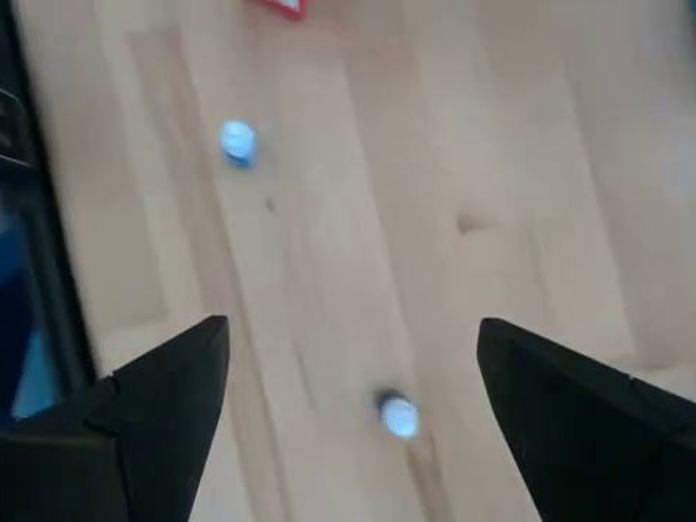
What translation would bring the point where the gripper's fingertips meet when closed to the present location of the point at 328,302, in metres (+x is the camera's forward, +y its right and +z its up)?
(0.183, -0.016, -0.008)

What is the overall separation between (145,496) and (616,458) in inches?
2.60

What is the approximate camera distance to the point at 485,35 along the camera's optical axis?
307 millimetres

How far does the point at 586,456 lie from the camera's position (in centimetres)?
7.4

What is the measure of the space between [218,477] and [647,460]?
272 mm

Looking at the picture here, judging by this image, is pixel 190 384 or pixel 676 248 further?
pixel 676 248

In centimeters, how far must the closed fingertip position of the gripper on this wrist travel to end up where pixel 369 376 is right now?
19.2

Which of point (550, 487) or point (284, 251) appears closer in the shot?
point (550, 487)

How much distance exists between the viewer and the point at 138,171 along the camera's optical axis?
11.12 inches

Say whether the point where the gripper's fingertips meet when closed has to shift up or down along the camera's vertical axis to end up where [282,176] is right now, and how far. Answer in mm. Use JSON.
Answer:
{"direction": "up", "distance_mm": 71}

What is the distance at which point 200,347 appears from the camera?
8.4 centimetres

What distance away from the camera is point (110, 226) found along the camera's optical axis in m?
0.280

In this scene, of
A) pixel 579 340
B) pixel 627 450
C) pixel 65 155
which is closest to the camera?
pixel 627 450

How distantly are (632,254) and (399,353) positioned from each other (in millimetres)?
164

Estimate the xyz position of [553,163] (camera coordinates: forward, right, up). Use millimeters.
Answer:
(310, 130, 63)

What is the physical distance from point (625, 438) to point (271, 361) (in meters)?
0.240

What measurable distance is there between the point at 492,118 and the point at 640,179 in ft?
0.342

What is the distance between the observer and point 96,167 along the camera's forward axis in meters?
0.280

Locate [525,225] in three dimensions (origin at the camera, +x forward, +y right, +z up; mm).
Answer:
(307, 112, 23)

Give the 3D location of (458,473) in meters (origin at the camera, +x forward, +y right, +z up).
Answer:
(0.298, 0.068, -0.132)

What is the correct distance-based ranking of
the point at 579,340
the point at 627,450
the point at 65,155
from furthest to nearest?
the point at 579,340
the point at 65,155
the point at 627,450

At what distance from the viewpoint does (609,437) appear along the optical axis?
2.73 inches

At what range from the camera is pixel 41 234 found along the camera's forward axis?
0.270 meters

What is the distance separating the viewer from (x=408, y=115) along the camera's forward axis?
0.986 ft

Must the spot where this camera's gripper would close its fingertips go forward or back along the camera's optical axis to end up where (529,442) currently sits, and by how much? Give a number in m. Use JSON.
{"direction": "back", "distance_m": 0.021}

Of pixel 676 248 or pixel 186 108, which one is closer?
pixel 186 108

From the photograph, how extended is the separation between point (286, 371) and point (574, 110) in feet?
0.814
